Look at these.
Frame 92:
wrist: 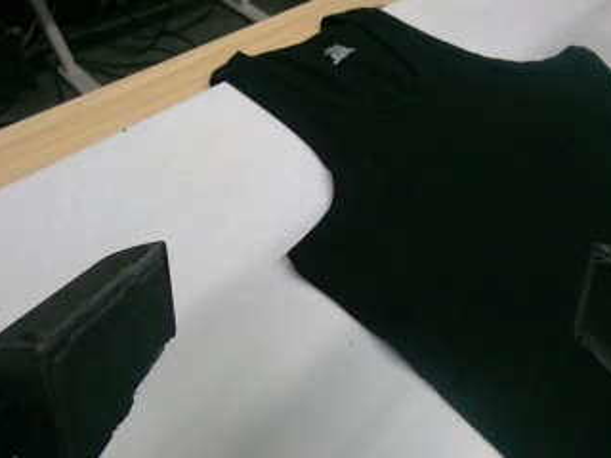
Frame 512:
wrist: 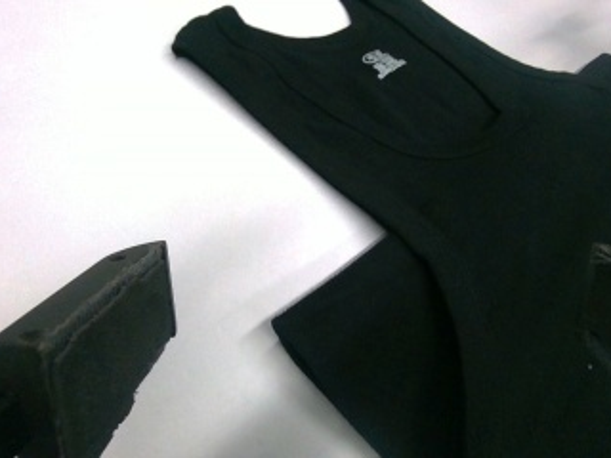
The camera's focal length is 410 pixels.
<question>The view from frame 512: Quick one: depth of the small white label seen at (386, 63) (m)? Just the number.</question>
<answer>0.273</answer>
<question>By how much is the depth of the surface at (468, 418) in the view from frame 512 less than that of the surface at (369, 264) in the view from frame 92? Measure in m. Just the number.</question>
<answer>0.118</answer>
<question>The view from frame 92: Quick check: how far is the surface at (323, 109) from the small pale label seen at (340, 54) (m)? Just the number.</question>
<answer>0.091</answer>
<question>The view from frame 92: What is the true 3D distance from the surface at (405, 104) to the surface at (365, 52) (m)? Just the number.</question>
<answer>0.089</answer>
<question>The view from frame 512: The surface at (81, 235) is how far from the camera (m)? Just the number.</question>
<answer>0.165</answer>
